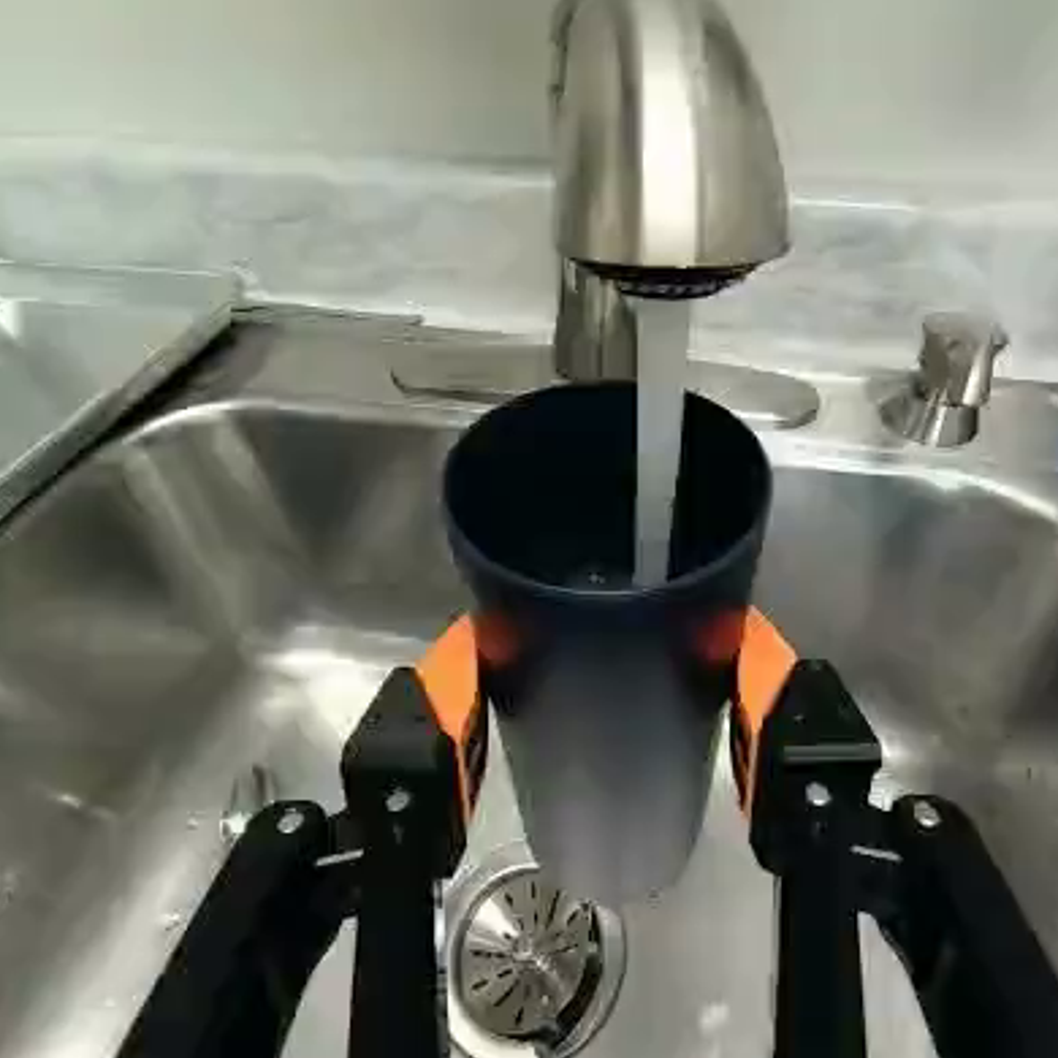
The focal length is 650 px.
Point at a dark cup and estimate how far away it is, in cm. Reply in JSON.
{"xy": [617, 807], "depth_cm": 15.5}
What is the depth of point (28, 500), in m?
0.318
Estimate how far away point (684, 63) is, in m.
0.130
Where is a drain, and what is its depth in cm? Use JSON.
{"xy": [533, 956], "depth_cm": 37.7}
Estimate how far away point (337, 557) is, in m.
0.452
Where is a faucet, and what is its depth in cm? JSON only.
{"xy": [671, 196], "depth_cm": 12.3}
